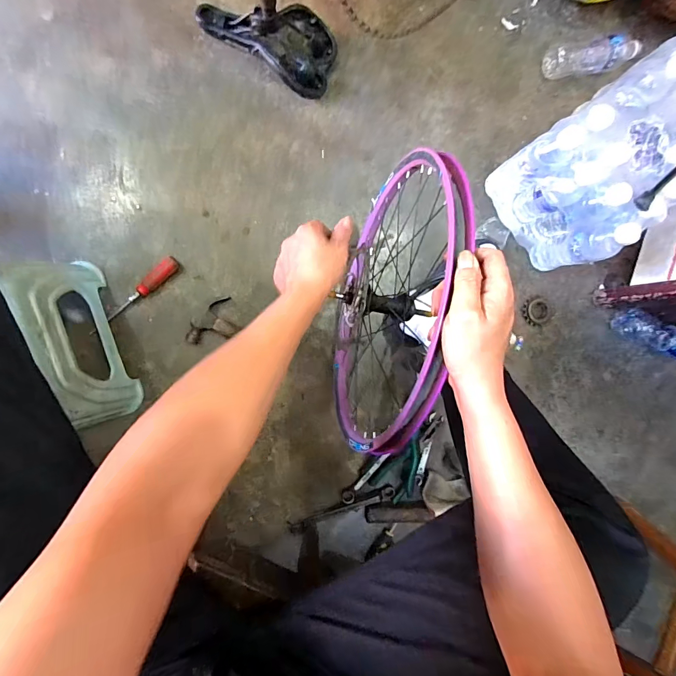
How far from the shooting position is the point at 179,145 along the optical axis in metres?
0.715

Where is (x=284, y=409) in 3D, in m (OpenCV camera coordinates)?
(-0.103, 0.136, 0.743)

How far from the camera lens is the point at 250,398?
321mm

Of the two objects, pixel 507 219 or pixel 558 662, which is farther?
pixel 507 219

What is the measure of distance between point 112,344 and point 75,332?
101mm

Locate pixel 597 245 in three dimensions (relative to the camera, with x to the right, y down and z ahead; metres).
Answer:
(0.453, -0.162, 0.678)

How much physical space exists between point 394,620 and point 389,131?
0.789 metres

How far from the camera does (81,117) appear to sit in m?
0.690

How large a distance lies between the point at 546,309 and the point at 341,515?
0.610 meters

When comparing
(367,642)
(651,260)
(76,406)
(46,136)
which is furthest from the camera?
(651,260)

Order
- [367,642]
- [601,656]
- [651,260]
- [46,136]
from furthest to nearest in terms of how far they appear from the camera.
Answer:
[651,260], [46,136], [367,642], [601,656]

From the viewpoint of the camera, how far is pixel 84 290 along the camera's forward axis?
622 mm

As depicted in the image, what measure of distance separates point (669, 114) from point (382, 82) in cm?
50.8

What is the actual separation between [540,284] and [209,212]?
69.5cm

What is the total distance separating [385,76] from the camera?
76.7 centimetres

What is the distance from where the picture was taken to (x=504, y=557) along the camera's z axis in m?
0.333

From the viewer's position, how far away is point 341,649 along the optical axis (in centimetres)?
38.4

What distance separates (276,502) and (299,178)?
0.626 metres

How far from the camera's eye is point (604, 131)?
61.7 cm

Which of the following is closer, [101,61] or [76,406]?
[76,406]

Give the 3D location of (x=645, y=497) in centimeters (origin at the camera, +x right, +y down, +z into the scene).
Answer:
(69.4, 36.0, 87.7)

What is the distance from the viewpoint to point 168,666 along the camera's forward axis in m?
0.336
